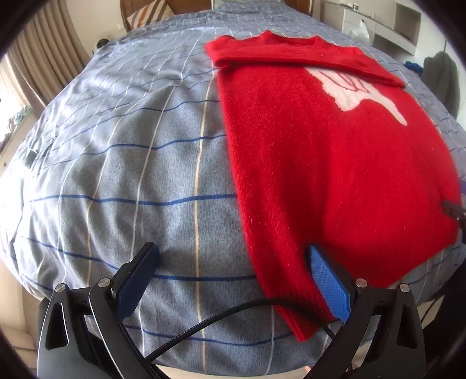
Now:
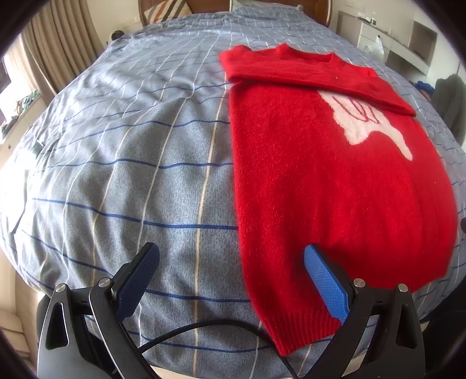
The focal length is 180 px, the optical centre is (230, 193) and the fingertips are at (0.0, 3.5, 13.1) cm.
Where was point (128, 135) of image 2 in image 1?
[119, 123]
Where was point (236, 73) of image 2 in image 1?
[222, 57]
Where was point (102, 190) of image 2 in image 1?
[96, 178]
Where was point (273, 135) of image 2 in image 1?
[264, 107]
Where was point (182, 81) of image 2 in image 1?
[170, 73]
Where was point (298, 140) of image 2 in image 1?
[289, 110]
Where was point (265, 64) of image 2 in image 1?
[250, 48]
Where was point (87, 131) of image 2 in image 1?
[79, 129]
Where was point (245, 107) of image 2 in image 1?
[233, 85]
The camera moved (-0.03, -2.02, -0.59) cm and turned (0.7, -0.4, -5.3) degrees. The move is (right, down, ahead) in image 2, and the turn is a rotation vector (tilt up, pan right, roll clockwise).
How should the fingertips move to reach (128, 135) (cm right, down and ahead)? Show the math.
Match in image 1: (119, 123)
Lens distortion: too large to triangulate
Estimated depth ~ 16.5 cm
Right of the camera ~ -11.0 cm
Down from the camera ~ -6.3 cm
Offset = (right, down, depth) - fingertips = (-11.0, -6.3, 16.5) - (0.0, 3.5, 13.1) = (-11.0, -9.8, 3.4) cm
Between the fingers? no
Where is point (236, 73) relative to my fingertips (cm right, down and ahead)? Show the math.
Match in image 1: (222, 57)
Lens distortion: too large to triangulate
Estimated depth ~ 19.2 cm
Right of the camera ~ 0.8 cm
Down from the camera ~ -15.2 cm
Offset = (right, down, depth) - fingertips = (0.8, -15.2, 19.2) - (0.0, 3.5, 13.1) = (0.8, -18.7, 6.1) cm
Between the fingers? no
